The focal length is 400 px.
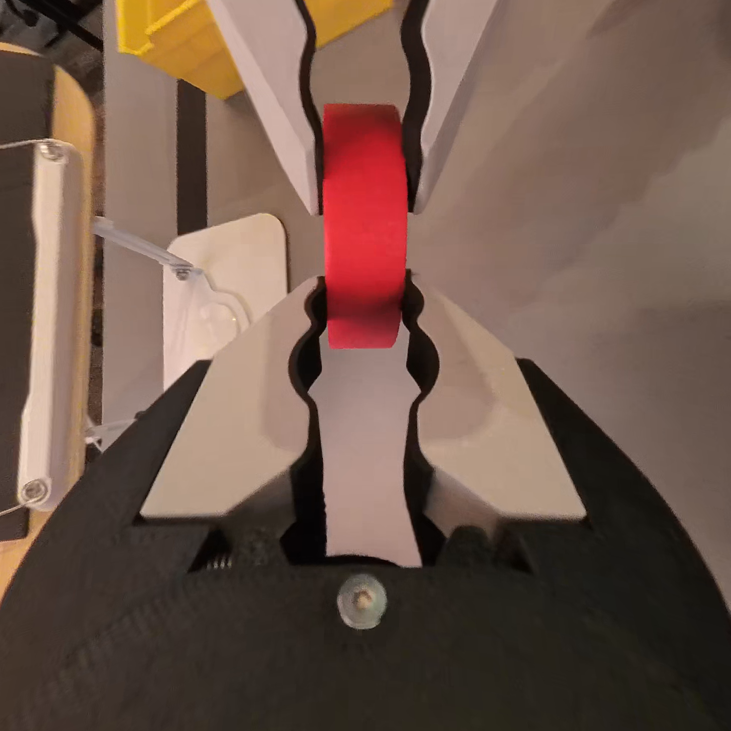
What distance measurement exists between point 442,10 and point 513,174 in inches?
8.22

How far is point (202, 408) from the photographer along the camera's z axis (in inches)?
3.24

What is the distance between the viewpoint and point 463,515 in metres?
0.070

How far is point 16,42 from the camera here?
2.057 meters

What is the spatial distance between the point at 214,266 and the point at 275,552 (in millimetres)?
392

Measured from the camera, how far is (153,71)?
449 millimetres

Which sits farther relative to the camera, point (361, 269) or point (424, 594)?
point (361, 269)

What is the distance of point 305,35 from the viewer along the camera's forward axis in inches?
3.43

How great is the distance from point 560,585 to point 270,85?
0.381 feet

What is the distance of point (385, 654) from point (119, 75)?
676 mm

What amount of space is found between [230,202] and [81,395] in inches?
9.44

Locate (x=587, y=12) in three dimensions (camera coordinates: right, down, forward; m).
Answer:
(0.148, -0.236, 0.242)

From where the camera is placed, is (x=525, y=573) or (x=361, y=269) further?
(x=361, y=269)

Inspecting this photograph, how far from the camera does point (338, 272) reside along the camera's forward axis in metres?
0.120

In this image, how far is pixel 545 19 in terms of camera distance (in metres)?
0.254

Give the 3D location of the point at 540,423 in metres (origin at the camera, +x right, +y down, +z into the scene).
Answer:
(0.033, 0.010, 0.079)

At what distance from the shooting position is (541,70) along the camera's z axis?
0.257m

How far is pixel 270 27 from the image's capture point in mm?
86

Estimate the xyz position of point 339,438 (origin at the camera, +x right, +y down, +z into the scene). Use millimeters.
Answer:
(-22, 57, 344)

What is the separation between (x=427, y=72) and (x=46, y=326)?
0.233 m
